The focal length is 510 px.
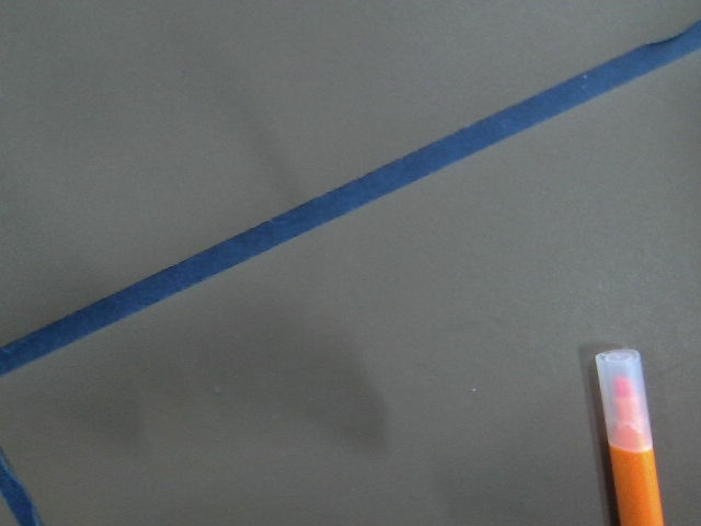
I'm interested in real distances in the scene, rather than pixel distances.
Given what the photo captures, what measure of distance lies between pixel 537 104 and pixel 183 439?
18.7 centimetres

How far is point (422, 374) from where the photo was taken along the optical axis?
20.0 cm

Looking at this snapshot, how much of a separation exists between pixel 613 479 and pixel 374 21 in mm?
202

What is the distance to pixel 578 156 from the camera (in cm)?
19.2

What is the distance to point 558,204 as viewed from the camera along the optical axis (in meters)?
0.194

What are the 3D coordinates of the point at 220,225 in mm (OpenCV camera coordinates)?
(-49, -15, 192)

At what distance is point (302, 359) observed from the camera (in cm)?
19.8

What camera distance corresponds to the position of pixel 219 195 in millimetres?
191

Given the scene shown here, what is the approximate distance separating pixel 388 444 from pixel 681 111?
0.170m

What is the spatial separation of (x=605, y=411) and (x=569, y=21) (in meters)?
0.148

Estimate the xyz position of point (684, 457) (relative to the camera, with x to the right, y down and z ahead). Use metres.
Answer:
(0.135, 0.078, 0.206)

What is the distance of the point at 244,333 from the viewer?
197mm

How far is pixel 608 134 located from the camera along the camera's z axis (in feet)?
0.629

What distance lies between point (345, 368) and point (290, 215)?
0.207ft

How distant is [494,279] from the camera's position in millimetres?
197

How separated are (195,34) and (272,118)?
0.040 metres

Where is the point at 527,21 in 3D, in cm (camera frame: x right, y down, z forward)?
(6.5, -9.0, 18.7)

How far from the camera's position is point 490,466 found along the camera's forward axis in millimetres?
204
